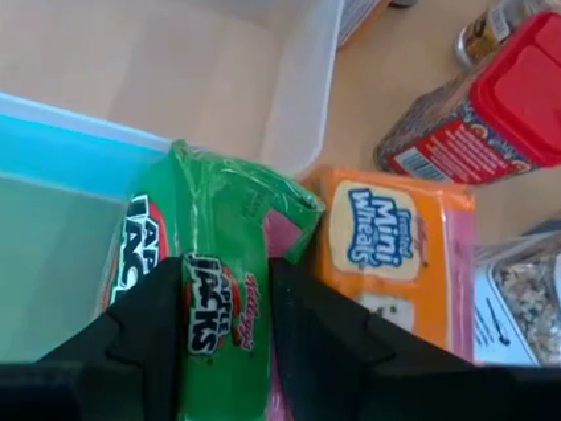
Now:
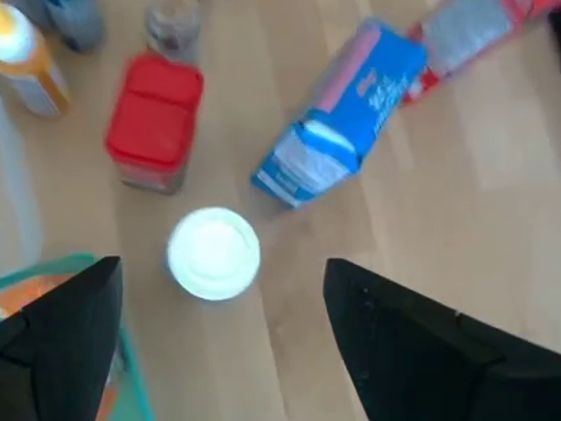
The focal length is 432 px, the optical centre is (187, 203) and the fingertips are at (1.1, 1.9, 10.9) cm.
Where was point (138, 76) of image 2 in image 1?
[551, 36]
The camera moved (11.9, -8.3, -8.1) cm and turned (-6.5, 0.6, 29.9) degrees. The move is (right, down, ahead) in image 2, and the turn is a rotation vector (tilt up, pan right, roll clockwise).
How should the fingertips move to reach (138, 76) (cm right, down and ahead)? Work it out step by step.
Match in image 1: (551, 36)
Lens distortion: small
Without the rotation = (551, 36) rotated by (6.5, -0.6, -29.9) degrees = (418, -193)
Parallax in x = 418 − 138 = 280 px
Pixels from centre = 418 − 187 = 231 px
Depth = (focal length × move right − pixels from centre × move ahead) ÷ parallax = (432 × 11.9 − 231 × (-8.1)) ÷ 280 = (5140.8 − (-1871.1)) ÷ 280 = 7011.9 ÷ 280 = 25.0 cm
Right of the camera = (x − centre x) × depth ÷ focal length = (138 − 187) × 25.0 ÷ 432 = -2.8 cm
Down from the camera = (y − centre y) × depth ÷ focal length = (76 − 203) × 25.0 ÷ 432 = -7.3 cm
Offset = (right, down, depth) − fingertips = (-2.8, -7.3, 25.0) − (1.1, 1.9, 10.9) = (-3.9, -9.2, 14.1) cm
Would the fingertips close on that exact spot? no
